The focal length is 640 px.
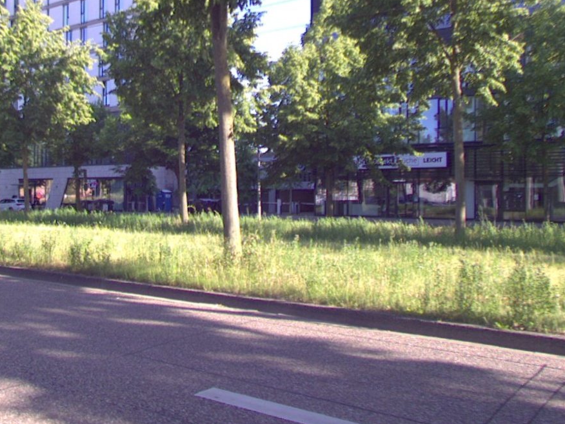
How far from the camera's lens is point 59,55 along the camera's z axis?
1202 inches

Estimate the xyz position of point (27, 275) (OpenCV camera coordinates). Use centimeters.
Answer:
(-440, 108, 1066)

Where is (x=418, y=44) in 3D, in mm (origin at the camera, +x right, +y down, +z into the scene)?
(4092, -5042, 20737)

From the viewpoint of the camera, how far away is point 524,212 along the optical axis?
42.9 metres

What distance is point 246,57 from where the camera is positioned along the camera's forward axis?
76.0ft

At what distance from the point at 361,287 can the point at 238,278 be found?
1729 millimetres

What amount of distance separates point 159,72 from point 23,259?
41.4ft

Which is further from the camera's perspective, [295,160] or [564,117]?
[295,160]

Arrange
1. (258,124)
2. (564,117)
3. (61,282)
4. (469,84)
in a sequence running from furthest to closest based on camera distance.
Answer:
(258,124), (564,117), (469,84), (61,282)

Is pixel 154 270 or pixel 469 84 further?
pixel 469 84

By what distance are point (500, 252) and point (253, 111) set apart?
13267mm

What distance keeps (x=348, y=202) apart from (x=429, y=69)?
29.1 meters

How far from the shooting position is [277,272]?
9.23 meters

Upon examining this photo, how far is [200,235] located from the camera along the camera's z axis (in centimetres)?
2144

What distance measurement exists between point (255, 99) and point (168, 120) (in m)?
3.82

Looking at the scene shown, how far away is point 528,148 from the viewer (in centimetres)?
2842

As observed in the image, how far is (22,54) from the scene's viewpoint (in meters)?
28.7

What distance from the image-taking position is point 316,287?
828cm

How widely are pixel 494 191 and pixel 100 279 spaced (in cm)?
3757

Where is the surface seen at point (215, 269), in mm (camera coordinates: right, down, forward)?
(-1026, 845, 9796)

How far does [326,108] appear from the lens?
30.3 meters

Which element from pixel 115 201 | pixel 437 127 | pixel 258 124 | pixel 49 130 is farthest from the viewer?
pixel 115 201

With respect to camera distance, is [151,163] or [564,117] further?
[151,163]
